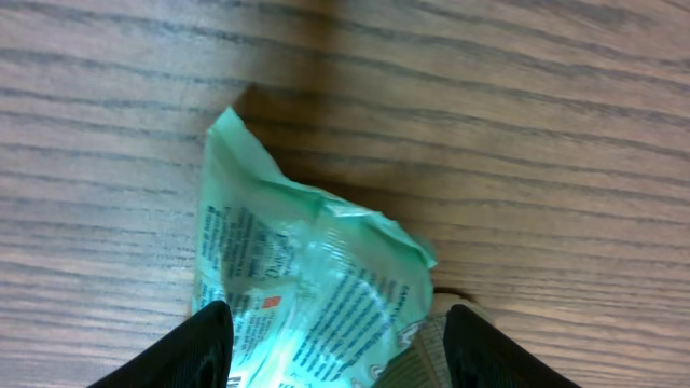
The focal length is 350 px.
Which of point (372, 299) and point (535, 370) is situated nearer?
point (535, 370)

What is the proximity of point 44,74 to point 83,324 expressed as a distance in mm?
93

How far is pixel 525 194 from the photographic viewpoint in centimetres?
13.1

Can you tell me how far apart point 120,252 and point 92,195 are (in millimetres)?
23

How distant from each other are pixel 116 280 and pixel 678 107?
8.20 inches

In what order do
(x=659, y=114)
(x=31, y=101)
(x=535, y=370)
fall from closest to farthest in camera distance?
(x=535, y=370), (x=31, y=101), (x=659, y=114)

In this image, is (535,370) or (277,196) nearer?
(535,370)

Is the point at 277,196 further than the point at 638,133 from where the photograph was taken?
No

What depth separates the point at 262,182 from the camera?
99 millimetres

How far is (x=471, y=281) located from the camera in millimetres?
150

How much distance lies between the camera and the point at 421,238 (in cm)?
13.3

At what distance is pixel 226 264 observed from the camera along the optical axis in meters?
0.097

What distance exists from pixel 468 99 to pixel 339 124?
0.136ft

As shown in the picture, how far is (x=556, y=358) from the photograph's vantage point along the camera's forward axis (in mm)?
189

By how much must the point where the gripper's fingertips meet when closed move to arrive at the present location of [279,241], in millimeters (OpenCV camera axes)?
(-17, -21, 5)

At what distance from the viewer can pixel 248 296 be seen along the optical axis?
0.331 feet

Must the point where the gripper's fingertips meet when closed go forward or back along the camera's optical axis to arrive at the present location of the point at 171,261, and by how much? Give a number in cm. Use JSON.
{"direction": "forward", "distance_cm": 2.8}

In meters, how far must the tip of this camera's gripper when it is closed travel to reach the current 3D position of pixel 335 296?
0.009

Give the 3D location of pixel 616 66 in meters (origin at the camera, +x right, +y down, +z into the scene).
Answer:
(0.088, -0.041, 0.111)

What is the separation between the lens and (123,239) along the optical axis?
116 millimetres

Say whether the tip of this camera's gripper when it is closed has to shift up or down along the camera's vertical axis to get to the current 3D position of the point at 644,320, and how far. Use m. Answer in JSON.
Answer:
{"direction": "down", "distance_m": 0.033}

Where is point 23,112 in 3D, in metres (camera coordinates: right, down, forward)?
(-0.085, -0.021, 0.093)

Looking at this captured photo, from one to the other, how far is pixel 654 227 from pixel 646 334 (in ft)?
0.267

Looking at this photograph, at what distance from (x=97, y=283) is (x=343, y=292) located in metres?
0.090

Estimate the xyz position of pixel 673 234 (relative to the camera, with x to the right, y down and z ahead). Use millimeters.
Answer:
(148, 19, 155)

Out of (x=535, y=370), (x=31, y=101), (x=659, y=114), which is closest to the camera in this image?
(x=535, y=370)

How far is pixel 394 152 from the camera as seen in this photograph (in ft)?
0.377
